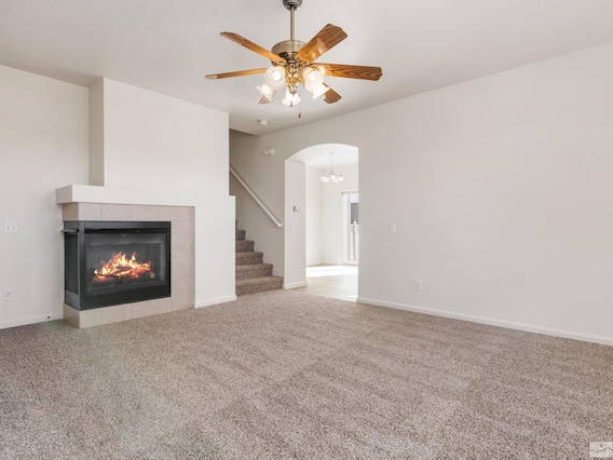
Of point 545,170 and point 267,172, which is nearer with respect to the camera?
point 545,170

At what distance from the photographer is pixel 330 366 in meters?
2.65

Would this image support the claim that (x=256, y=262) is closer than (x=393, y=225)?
No

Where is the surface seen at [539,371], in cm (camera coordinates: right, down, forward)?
(174, 106, 256)

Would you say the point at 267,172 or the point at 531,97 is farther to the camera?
the point at 267,172

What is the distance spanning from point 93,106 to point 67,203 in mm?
1223

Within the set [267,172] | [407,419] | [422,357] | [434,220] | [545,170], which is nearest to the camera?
[407,419]

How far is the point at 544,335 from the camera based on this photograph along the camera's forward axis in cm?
340

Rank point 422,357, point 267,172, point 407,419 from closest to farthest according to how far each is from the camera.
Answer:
point 407,419
point 422,357
point 267,172

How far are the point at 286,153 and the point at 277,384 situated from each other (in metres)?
4.26

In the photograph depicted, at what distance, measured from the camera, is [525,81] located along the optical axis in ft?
11.6

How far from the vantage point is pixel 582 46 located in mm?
3163

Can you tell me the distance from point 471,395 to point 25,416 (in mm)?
2661

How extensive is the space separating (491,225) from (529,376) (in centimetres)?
175

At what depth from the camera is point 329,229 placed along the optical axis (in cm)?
947

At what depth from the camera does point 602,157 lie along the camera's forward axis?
3.13 m

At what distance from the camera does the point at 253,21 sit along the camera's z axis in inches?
108

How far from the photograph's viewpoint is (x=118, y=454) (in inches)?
65.1

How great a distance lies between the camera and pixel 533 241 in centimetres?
350

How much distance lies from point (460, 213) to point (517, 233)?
0.63 metres

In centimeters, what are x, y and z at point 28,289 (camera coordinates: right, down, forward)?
(-305, 66, 382)

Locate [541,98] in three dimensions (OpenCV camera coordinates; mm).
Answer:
(2348, -1311, 3430)

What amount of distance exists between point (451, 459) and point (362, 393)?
0.70 meters
